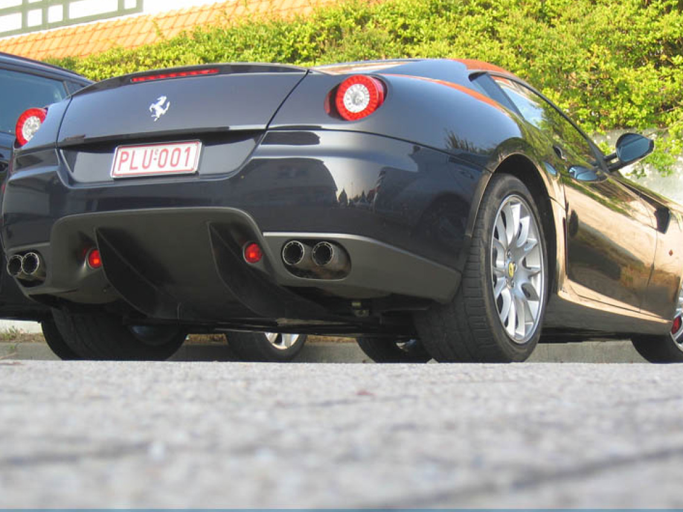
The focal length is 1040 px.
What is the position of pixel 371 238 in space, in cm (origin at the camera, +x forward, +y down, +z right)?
(350, -6, 10)

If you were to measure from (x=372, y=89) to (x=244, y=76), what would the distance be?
504mm

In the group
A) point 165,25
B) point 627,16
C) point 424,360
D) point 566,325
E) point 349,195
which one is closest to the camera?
point 349,195

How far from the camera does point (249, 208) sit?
3559 millimetres

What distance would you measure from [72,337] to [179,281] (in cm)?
100

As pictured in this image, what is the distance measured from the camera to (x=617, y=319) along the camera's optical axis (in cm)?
497

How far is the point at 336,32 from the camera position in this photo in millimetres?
10590

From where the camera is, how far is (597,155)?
5.45 meters

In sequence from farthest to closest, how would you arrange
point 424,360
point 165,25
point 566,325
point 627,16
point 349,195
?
1. point 165,25
2. point 627,16
3. point 424,360
4. point 566,325
5. point 349,195

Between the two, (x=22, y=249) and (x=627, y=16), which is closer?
(x=22, y=249)

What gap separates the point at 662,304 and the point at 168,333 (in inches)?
103

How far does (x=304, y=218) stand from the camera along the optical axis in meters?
3.52

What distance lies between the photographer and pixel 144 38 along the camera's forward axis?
1503cm

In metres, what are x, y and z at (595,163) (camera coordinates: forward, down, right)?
(5.25, -0.47, 1.29)

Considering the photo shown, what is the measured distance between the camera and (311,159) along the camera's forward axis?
11.6 feet

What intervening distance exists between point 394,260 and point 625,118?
599 centimetres

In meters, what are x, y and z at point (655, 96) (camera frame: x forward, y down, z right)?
(8.75, -1.35, 2.66)

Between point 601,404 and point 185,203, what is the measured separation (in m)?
1.89

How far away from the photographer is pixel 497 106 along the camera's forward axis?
423cm

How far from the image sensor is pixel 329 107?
11.9 feet

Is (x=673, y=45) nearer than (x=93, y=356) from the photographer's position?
No

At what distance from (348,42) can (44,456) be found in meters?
9.03

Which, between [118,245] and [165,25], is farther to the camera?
[165,25]
